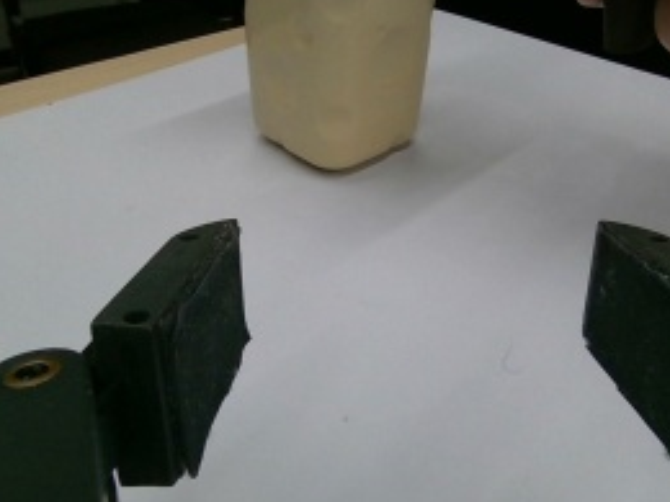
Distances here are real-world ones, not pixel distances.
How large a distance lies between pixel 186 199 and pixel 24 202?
0.080m

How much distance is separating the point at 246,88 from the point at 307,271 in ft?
0.677

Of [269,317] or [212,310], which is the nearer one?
[212,310]

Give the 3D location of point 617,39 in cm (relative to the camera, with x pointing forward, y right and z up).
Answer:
(26.9, 14.1, 10.5)

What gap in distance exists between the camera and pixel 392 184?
315 millimetres

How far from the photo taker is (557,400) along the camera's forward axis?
201mm

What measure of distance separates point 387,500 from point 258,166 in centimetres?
21.0

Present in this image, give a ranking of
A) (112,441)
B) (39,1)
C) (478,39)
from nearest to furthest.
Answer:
(112,441)
(478,39)
(39,1)

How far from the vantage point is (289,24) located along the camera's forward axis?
0.908 ft

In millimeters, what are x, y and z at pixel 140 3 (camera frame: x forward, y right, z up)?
(1247, -417, 534)

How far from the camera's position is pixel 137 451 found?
7.6cm

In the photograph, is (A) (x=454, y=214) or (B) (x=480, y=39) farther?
(B) (x=480, y=39)

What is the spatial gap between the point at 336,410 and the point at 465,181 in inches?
6.83

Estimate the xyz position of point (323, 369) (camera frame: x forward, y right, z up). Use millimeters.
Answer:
(212, -4, -45)

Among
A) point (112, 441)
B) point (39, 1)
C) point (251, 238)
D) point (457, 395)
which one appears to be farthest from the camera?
point (39, 1)

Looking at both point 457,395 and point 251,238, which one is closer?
point 457,395

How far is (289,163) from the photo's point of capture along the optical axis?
0.331 m

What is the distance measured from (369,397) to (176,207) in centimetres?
15.1

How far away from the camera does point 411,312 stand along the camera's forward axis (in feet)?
0.776

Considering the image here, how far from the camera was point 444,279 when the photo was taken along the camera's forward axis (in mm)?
254

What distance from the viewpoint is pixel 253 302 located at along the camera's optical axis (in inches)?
9.45

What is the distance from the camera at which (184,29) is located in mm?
1140

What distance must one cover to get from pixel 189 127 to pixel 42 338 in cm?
18.1
